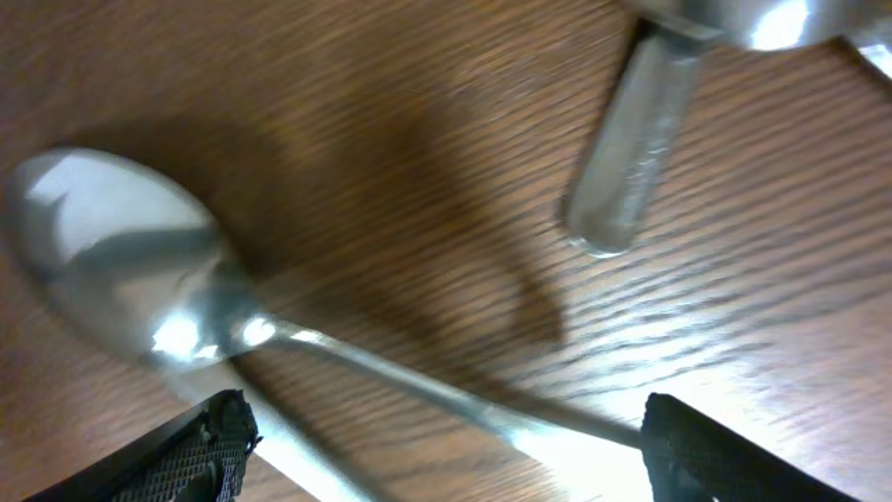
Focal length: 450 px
(1) What direction, left or right, puts the gripper in line with the spoon at [121, 248]?
Solution: Pretty sure it's left.
(2) What's the remaining forward stroke to the spoon at [121, 248]?
Solution: The spoon at [121, 248]: 2.2 cm.
